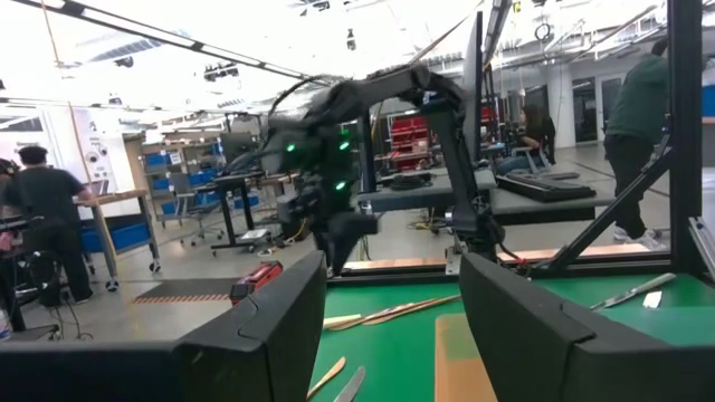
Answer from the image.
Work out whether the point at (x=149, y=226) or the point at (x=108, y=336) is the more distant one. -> Of the two, the point at (x=149, y=226) and the point at (x=108, y=336), the farther is the point at (x=149, y=226).
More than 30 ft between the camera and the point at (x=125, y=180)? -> No.
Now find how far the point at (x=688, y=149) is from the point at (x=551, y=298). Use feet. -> The real-world distance between the point at (x=551, y=298) and the point at (x=688, y=149) is approximately 2.5 ft.
